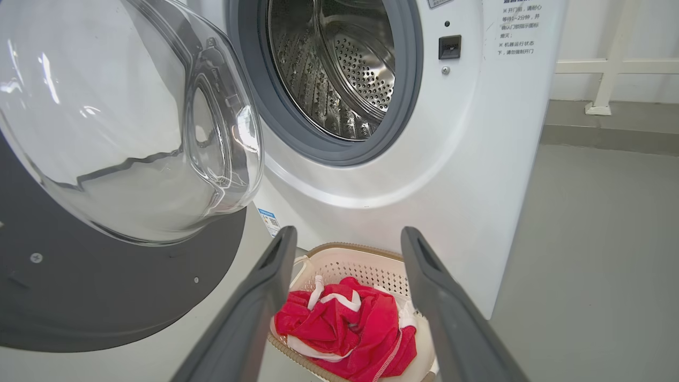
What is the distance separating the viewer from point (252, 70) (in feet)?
1.55

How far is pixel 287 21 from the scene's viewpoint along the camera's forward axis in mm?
533

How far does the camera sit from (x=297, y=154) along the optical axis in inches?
20.63

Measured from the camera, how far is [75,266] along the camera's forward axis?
0.20 metres

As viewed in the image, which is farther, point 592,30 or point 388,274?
point 592,30

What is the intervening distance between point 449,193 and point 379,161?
0.12m

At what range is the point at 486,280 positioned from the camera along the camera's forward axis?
0.42m

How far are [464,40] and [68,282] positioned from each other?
1.367 ft

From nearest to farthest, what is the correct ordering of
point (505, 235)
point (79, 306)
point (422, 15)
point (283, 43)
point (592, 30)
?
point (79, 306) < point (422, 15) < point (505, 235) < point (283, 43) < point (592, 30)

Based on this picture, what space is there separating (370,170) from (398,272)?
0.681 ft

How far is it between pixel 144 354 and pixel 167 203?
0.56 meters

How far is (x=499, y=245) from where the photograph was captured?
36.4cm

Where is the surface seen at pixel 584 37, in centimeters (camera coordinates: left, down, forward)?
(-79.9, -50.2, 80.4)

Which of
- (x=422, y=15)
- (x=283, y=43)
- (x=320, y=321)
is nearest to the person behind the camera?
(x=422, y=15)

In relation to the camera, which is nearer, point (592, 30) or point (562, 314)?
point (562, 314)

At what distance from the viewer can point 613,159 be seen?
2.514ft

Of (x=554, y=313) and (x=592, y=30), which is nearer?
(x=554, y=313)

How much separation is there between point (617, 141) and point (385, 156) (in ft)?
2.92

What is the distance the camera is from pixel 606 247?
0.55m

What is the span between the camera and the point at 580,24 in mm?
793

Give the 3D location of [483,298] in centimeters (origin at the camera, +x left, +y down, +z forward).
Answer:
(-24.7, 18.4, 44.4)

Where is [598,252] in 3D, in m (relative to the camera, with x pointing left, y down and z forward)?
(-0.565, 0.135, 0.548)

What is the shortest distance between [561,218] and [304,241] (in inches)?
25.79
